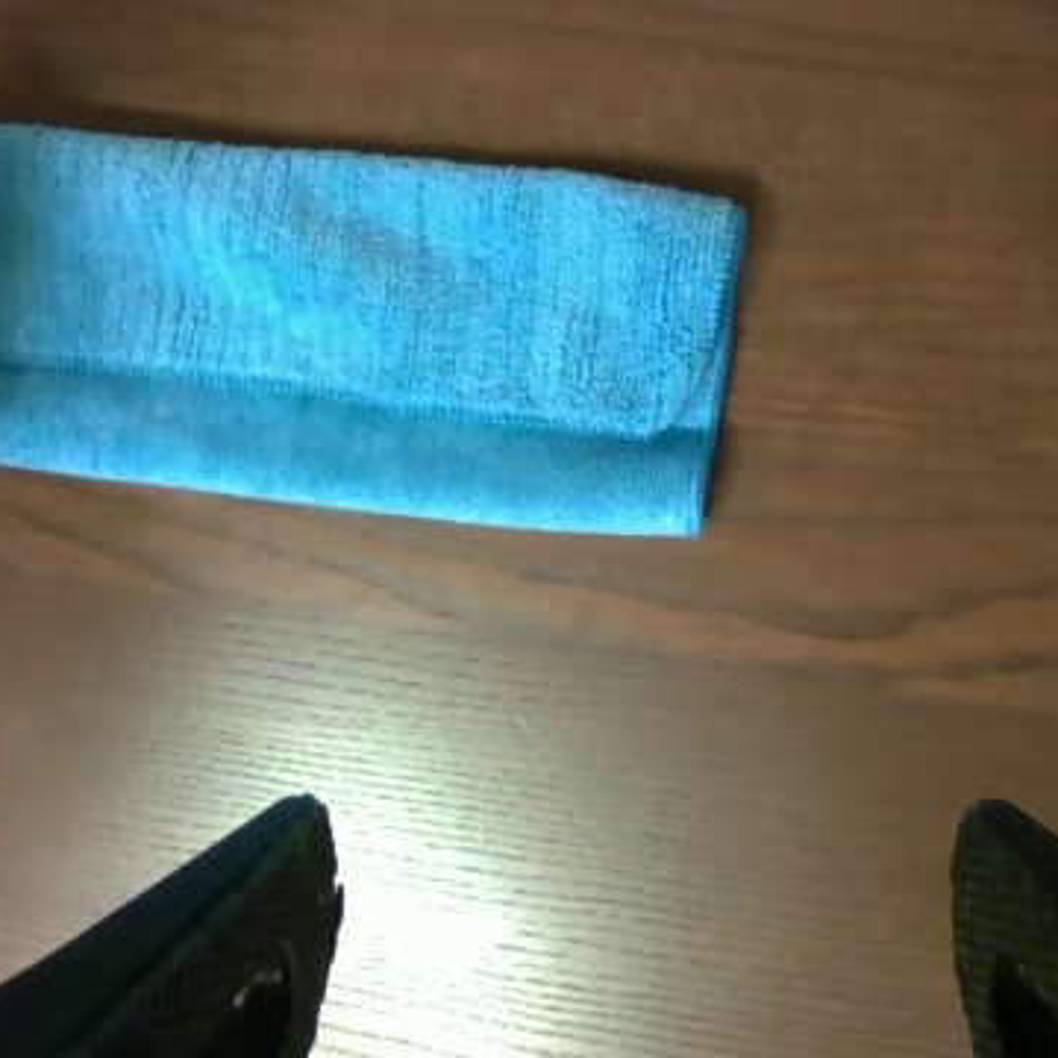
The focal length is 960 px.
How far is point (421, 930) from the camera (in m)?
0.33
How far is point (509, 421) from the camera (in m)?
0.31
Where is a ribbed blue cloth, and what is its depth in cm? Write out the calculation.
Location: (398, 336)
Edges: (235, 492), (266, 149)
Size in the image = sqrt((266 - 235)**2 + (492 - 149)**2) = 344 px
Physical size ~ 10.9 cm
Distance from the camera = focal length * physical size / size in the image = 960 * 10.9 / 344 = 30.4 cm
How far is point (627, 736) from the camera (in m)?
0.32
